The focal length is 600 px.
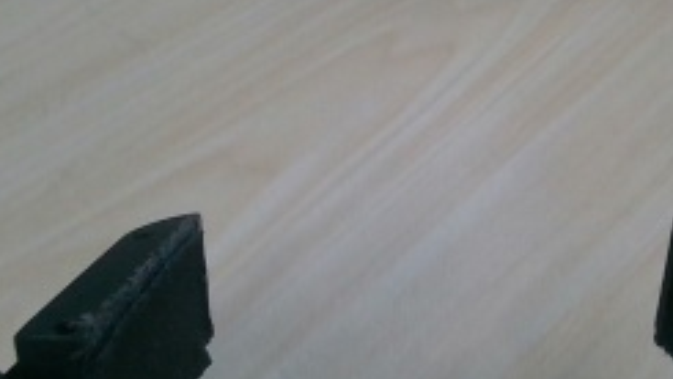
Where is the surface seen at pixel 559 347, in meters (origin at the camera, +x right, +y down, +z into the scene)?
(0.056, 0.040, 0.146)

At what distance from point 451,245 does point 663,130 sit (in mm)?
82

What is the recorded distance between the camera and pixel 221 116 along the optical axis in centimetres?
20.6

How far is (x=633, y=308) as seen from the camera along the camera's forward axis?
149 millimetres

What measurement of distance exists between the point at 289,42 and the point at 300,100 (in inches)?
1.24

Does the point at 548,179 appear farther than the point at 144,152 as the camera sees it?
No

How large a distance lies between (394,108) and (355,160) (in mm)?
26

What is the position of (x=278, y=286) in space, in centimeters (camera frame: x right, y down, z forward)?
(-1.5, 2.7, 16.4)

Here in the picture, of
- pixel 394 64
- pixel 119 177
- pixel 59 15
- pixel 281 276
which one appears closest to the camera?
pixel 281 276

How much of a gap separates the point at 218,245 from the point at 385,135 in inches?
2.49

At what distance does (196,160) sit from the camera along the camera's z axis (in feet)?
0.639

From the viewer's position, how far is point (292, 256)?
17.0 centimetres

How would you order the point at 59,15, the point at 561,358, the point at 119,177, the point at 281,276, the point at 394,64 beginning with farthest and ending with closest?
the point at 59,15 > the point at 394,64 > the point at 119,177 > the point at 281,276 > the point at 561,358

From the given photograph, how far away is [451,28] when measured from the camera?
0.731ft

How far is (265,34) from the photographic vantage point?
0.757 feet

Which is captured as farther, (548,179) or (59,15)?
(59,15)

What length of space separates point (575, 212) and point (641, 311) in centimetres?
3.4

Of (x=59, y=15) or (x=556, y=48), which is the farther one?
(x=59, y=15)

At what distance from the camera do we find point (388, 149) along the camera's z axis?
0.190m

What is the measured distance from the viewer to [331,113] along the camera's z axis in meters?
0.202

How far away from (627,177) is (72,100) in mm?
187

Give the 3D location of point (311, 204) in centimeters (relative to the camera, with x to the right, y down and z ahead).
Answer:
(-0.7, 0.5, 18.0)

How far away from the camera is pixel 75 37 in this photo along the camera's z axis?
24.0 centimetres
